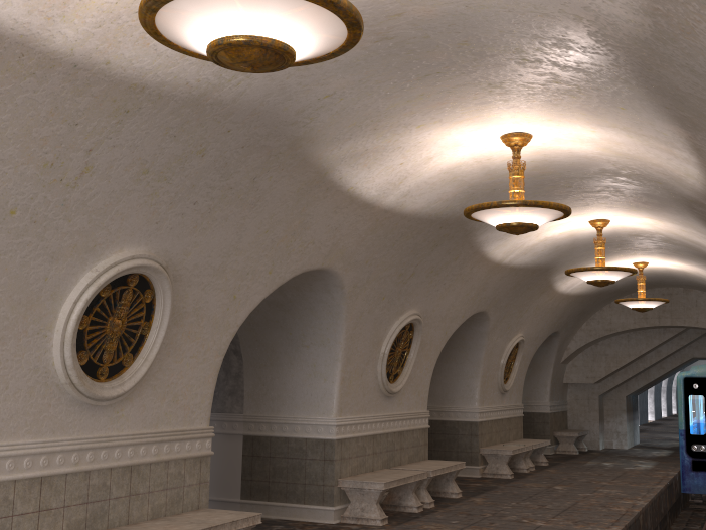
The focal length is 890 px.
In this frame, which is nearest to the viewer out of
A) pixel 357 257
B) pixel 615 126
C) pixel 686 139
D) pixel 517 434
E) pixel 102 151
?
pixel 102 151

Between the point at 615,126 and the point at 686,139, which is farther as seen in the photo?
the point at 615,126

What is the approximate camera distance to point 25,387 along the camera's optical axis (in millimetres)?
6311

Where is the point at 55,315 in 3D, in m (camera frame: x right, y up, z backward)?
(-2.12, -0.36, -6.43)

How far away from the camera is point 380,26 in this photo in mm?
5849

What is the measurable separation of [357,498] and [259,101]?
5.91m

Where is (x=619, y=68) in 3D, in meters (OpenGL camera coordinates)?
(1.75, 1.29, -5.80)

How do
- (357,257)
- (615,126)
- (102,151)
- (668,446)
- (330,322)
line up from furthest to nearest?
1. (668,446)
2. (330,322)
3. (357,257)
4. (615,126)
5. (102,151)

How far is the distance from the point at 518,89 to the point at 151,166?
9.58ft

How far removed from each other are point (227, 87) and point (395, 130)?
208 centimetres

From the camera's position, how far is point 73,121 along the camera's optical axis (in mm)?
5586

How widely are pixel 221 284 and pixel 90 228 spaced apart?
191 centimetres

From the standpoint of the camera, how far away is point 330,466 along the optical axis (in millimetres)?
10826

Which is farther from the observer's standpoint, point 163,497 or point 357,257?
point 357,257

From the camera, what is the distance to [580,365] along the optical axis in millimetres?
22907

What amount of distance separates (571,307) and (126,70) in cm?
1562

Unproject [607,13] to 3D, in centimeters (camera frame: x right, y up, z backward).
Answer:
(140, 138, -481)

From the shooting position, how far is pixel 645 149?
26.1 feet

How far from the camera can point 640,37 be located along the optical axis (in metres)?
4.94

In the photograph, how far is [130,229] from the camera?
264 inches

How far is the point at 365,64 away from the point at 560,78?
57.5 inches

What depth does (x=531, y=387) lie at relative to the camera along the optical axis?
21914 millimetres

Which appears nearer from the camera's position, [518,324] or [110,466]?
[110,466]
